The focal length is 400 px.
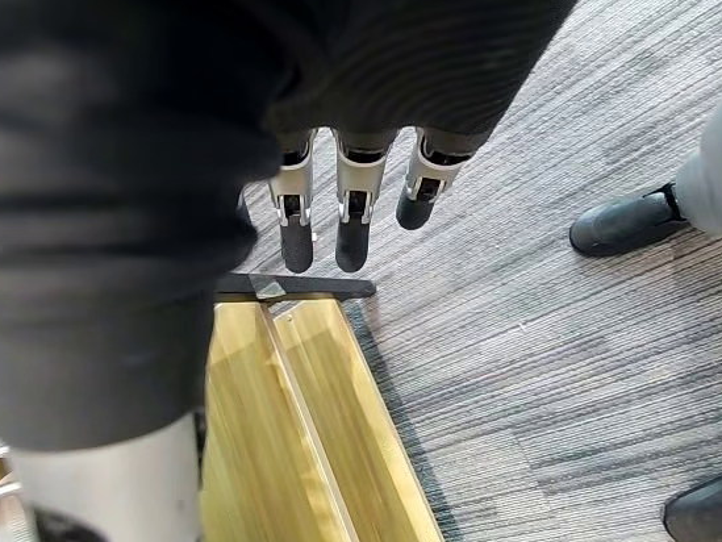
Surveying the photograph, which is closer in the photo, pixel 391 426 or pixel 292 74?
pixel 292 74

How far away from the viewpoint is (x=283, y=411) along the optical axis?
43.4cm

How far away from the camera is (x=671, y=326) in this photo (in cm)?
51.0

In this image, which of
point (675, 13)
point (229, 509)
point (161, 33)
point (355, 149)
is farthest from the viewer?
point (675, 13)

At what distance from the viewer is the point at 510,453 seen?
0.591 meters

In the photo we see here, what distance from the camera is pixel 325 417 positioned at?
60.7cm

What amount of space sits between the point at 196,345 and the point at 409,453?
0.679 m

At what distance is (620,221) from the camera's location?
50.4 centimetres

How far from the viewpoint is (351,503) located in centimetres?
58.3

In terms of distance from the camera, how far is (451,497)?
0.630 metres

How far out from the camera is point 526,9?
0.064 meters

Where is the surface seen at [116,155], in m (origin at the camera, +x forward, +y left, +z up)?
(0.043, 0.027, 0.013)

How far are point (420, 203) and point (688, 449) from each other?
0.551 metres

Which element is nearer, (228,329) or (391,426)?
(228,329)

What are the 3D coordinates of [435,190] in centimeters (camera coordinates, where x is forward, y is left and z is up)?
(15.6, -2.8, 3.1)

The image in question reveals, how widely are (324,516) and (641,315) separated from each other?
45.1 centimetres

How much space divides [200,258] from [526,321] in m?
0.593

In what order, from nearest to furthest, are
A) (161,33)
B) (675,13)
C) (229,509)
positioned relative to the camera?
(161,33)
(229,509)
(675,13)

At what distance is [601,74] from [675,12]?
0.317 ft

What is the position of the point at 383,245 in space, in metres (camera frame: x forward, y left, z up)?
(0.688, -0.037, 0.043)

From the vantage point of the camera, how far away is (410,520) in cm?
54.5

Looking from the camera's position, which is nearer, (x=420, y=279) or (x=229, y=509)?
(x=229, y=509)

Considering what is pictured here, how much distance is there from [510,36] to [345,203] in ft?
0.322
